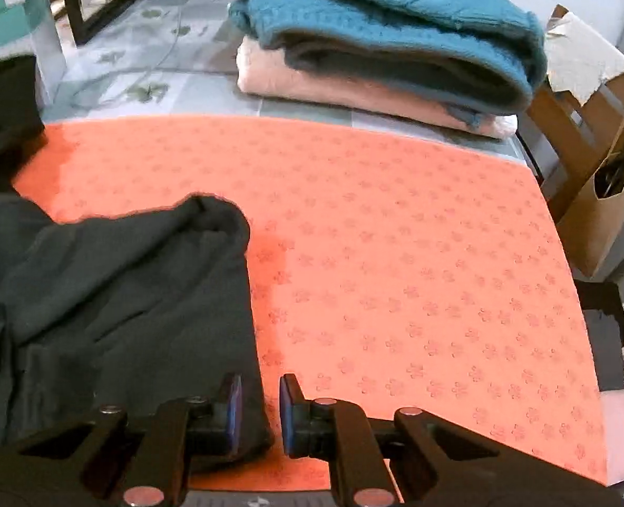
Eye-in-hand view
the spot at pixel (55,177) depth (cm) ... 31.2
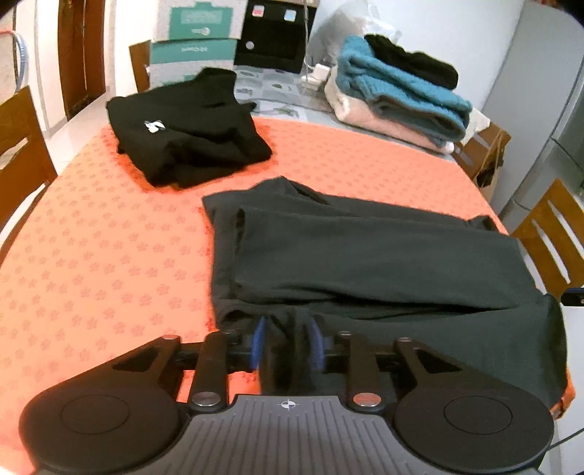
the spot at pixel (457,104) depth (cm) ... 45.5
